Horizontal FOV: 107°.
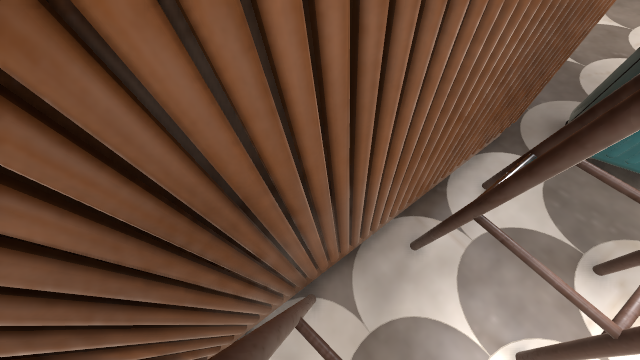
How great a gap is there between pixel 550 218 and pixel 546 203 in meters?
0.053

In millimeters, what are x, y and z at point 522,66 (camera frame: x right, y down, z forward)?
(385, -216, 452)

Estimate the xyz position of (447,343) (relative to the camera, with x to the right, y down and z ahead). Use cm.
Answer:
(33.1, 42.4, 61.8)

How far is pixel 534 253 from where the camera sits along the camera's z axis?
2.315ft

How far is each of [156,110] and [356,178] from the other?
0.879 feet

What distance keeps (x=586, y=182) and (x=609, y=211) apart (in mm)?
106

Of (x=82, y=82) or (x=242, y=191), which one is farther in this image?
(x=242, y=191)

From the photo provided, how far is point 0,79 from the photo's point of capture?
98 millimetres

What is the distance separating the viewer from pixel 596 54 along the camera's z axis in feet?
3.653

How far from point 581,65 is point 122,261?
1724 millimetres

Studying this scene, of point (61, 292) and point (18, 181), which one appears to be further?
point (61, 292)

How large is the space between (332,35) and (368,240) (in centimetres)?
69.7

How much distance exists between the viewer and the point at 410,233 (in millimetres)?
773

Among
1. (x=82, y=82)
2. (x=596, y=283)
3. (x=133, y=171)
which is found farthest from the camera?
(x=596, y=283)

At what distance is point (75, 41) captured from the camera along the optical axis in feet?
0.321

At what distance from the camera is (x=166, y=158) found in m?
0.151

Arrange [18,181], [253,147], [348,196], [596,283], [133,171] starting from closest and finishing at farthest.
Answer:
[18,181], [133,171], [253,147], [348,196], [596,283]

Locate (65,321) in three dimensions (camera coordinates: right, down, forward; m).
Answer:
(-0.210, 0.117, 0.197)

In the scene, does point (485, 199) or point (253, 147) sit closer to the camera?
point (253, 147)

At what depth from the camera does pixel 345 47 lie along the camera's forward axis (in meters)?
0.174

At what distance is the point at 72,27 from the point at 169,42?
3.5cm

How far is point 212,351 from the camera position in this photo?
0.545m

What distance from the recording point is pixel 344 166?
0.985 ft
